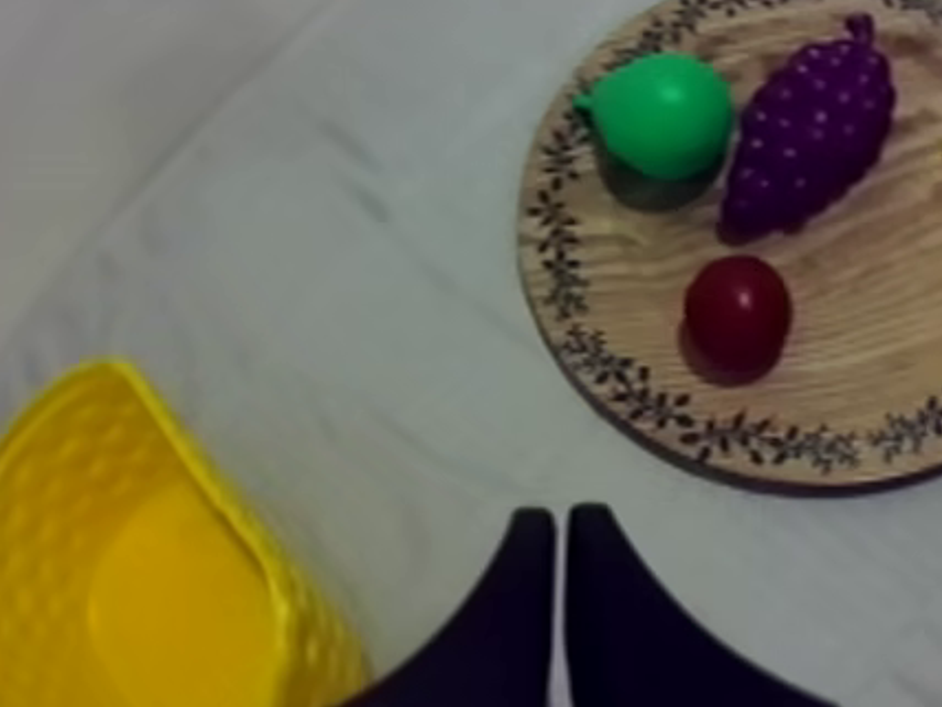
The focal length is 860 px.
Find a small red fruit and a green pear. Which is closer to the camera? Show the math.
Small red fruit: at (738, 313), depth ≈ 36.4 cm
Green pear: at (661, 117), depth ≈ 40.7 cm
Compare the depths: 36.4 < 40.7
Closer: small red fruit
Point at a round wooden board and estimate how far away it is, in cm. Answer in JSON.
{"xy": [877, 272], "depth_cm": 39.7}
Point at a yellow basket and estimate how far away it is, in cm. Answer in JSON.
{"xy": [128, 602], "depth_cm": 45.0}
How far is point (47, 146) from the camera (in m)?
0.529
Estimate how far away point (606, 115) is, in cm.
42.5
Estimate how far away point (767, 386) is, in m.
0.388
